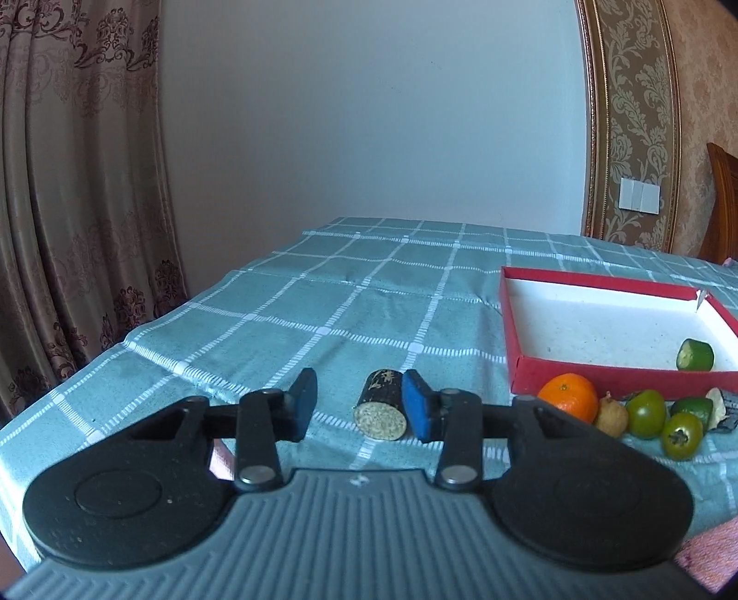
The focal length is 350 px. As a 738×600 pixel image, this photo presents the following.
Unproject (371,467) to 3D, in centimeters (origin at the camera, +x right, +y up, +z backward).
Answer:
(0.8, -9.8, -17.5)

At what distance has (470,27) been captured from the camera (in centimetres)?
65.6

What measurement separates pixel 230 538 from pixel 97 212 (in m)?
0.942

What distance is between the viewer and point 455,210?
859 mm

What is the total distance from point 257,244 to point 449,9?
85.9 cm

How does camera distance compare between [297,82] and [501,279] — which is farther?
[297,82]

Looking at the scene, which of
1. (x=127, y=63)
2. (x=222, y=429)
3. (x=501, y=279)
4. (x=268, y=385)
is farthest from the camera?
(x=127, y=63)

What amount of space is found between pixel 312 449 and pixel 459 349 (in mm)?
152

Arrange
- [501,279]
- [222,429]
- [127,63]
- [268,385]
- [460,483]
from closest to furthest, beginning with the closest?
[460,483], [222,429], [268,385], [501,279], [127,63]

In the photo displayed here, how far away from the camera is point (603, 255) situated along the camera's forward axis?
1.645ft

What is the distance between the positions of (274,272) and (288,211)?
0.508 metres

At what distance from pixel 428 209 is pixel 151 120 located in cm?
84.3

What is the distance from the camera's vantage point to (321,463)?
0.178 meters

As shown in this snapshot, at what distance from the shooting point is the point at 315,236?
0.622m

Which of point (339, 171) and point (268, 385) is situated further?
point (339, 171)

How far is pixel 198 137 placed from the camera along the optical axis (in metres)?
0.841

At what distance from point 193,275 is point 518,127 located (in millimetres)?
1045

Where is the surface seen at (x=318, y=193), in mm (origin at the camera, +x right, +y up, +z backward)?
(-108, 266, -890)

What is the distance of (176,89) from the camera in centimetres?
77.7

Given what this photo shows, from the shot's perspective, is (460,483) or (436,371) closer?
(460,483)

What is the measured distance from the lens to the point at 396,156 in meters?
0.829

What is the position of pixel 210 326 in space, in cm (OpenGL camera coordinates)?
(-15.3, -3.5, -33.0)

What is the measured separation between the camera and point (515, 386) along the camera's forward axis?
218 millimetres
